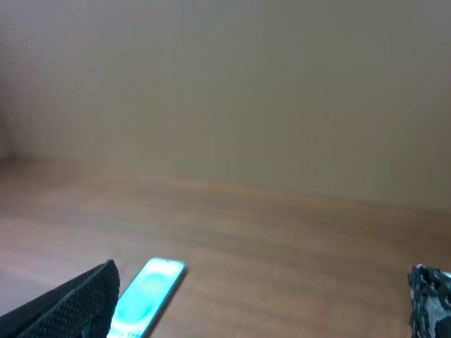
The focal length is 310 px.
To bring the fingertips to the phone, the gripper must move 0.18 m to the left, 0.29 m down and 0.26 m forward.
